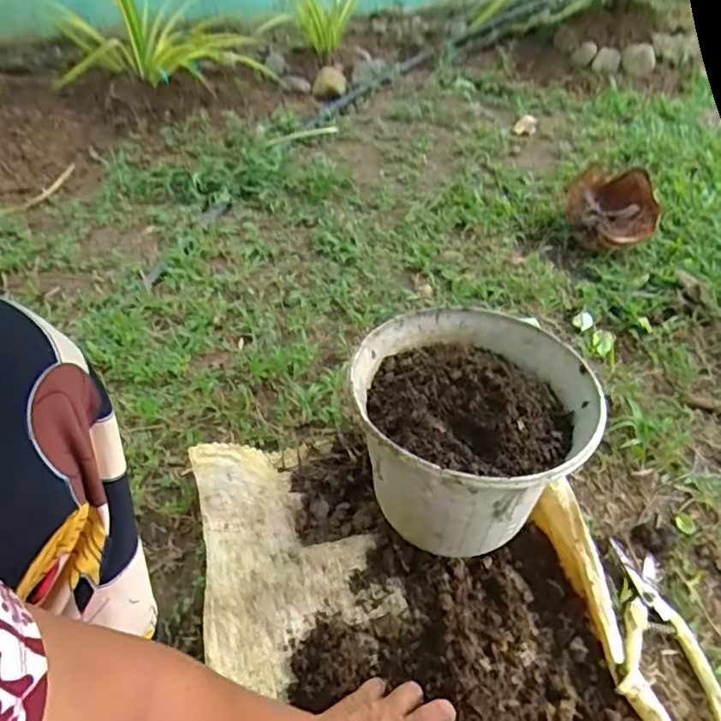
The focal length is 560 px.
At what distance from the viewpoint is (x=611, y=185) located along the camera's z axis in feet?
3.191

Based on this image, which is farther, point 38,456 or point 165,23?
point 165,23

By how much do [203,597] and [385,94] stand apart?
46.35 inches

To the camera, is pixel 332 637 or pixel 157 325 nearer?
pixel 332 637

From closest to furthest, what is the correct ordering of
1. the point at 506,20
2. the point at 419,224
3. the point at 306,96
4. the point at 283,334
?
the point at 283,334 → the point at 419,224 → the point at 306,96 → the point at 506,20

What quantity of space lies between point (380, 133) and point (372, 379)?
86.2 centimetres

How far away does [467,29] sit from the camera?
156.8 centimetres

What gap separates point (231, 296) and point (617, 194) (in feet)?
2.215

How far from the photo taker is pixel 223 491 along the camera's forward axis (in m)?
0.636

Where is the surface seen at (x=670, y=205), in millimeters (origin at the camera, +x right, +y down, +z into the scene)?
(587, -294, 1064)

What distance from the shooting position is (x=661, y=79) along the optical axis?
1.454m

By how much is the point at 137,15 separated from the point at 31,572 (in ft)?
4.945

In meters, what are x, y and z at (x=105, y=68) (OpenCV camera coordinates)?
(-0.636, -0.728, 1.406)

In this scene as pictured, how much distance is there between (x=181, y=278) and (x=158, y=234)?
0.152 metres

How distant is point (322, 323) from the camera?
84.1 cm

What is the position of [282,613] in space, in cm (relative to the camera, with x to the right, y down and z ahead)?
(-7.8, 25.3, 56.3)

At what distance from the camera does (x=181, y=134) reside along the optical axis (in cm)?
127.1

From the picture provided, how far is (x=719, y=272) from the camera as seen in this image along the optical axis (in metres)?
0.915

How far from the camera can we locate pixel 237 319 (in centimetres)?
85.9

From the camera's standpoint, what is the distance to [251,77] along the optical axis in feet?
4.598

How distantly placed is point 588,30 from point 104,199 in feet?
4.221

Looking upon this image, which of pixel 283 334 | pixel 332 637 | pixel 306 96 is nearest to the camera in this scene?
pixel 332 637

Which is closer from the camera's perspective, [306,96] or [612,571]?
[612,571]
